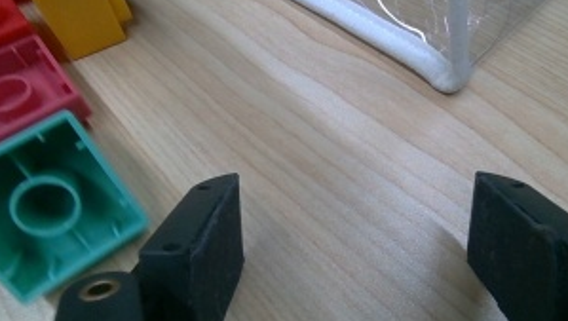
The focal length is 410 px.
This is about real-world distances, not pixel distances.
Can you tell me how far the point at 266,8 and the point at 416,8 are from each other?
5.7cm

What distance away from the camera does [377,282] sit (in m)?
0.102

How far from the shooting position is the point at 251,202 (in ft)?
0.380

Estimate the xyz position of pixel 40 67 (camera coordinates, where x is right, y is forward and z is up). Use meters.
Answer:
(-0.072, 0.130, 0.028)

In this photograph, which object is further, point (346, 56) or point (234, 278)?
point (346, 56)

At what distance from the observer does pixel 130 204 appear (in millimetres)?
109

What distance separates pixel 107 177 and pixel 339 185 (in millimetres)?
62

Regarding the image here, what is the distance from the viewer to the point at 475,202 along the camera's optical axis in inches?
3.36

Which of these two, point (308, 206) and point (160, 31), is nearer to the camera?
point (308, 206)

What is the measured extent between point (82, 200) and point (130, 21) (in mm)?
77

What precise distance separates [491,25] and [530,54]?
0.018 meters

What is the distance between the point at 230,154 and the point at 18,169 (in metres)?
0.053

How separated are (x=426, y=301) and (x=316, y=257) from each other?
30mm

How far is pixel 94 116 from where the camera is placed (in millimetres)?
136

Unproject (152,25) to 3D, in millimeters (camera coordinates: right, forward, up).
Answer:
(-47, 157, 49)

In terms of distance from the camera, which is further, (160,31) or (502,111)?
(160,31)

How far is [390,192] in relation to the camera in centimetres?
11.5

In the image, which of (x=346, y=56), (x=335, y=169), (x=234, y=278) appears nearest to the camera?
(x=234, y=278)

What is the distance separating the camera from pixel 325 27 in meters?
0.152

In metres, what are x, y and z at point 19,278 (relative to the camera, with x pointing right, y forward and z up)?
(-0.062, 0.103, -0.028)

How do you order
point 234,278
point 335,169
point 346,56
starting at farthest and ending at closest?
1. point 346,56
2. point 335,169
3. point 234,278

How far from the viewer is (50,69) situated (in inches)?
5.10

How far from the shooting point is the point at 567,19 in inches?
5.86
